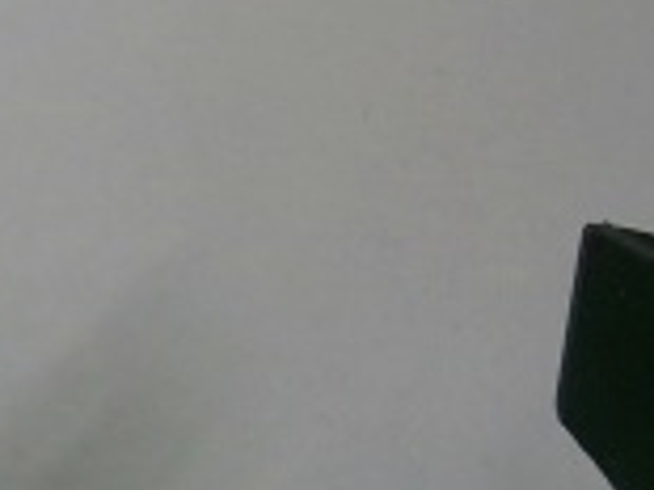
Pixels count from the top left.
From the camera, how far is point <369, 183>?
Answer:
21.5cm
What's the depth to point <23, 90>?
Answer:
19.1cm
Could you work out the distance between point <369, 183> and point <554, 466>?
Answer:
7.2cm
Determine whether point <158, 162> is positioned at a distance of less than 11cm from the camera.
Answer:
no
Tell me the distance from the camera to point <6, 445>.
Answer:
14.5cm
distance camera point <554, 466>
Answer:
18.9cm
Let me know the depth of point <145, 361>.
Answer:
16.6cm
